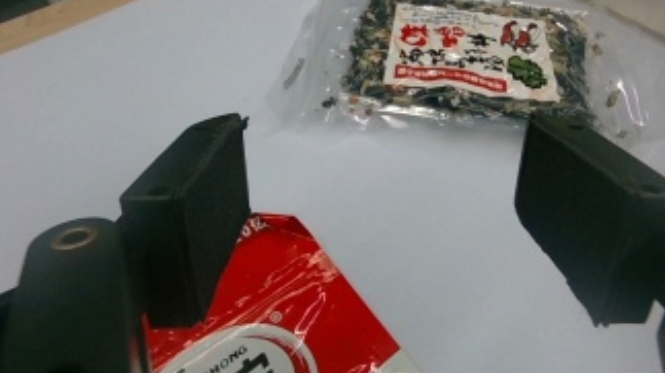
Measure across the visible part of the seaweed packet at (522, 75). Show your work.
Physical size ≈ 26.0 cm
Edge pixels: (300, 37), (653, 98)
Apparent size = √((653 − 300)² + (98 − 37)²) = 358 px
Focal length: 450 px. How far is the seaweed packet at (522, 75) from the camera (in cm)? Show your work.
Depth = focal length × physical size ÷ apparent size = 450 × 26.0 ÷ 358 = 32.7 cm
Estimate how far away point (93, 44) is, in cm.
34.6
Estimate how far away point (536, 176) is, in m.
0.098
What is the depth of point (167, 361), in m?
0.200
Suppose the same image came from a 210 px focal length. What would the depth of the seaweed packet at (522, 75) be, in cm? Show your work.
Depth = focal length × physical size ÷ apparent size = 210 × 26.0 ÷ 358 = 15.3 cm
